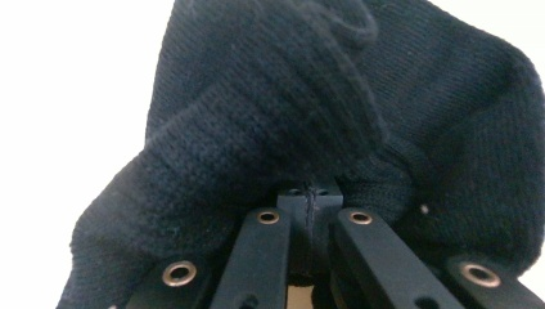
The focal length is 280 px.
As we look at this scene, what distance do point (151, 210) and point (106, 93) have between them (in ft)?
0.29

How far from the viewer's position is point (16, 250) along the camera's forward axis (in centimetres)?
13.3

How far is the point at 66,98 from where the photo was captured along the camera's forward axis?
0.419 ft

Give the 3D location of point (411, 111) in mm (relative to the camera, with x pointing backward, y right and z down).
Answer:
(-87, 44, -13)

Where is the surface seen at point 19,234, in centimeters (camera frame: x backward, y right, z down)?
(-13.3, -12.1, 3.9)

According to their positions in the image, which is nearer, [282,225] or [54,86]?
[282,225]

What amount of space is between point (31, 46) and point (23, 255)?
0.10 metres

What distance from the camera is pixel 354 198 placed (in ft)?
0.30

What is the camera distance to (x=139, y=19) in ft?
0.41

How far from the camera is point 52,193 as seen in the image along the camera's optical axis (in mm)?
131

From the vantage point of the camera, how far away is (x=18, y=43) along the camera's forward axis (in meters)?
0.12

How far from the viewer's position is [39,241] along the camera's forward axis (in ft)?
0.44

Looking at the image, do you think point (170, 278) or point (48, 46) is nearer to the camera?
point (170, 278)

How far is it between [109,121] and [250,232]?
0.10 m

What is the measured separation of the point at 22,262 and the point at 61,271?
0.73 inches

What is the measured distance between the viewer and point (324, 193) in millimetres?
83

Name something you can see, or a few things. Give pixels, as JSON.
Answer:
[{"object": "dark knitted cloth", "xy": [334, 116]}]
